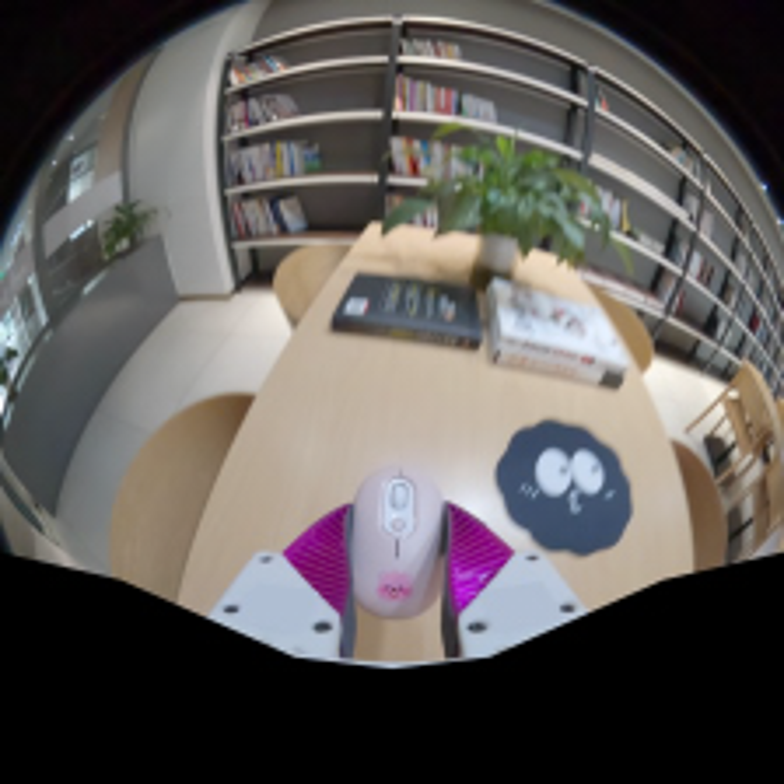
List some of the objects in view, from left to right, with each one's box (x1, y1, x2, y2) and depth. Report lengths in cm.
1. wooden chair: [108, 396, 252, 602], 36.6 cm
2. wooden chair: [273, 245, 346, 326], 77.6 cm
3. white book: [276, 196, 308, 234], 175.5 cm
4. black book: [332, 273, 483, 350], 51.4 cm
5. green potted plant: [382, 122, 630, 287], 41.0 cm
6. white book: [486, 276, 630, 385], 47.2 cm
7. black mouse pad: [497, 420, 630, 556], 33.3 cm
8. wooden chair: [588, 284, 654, 371], 67.0 cm

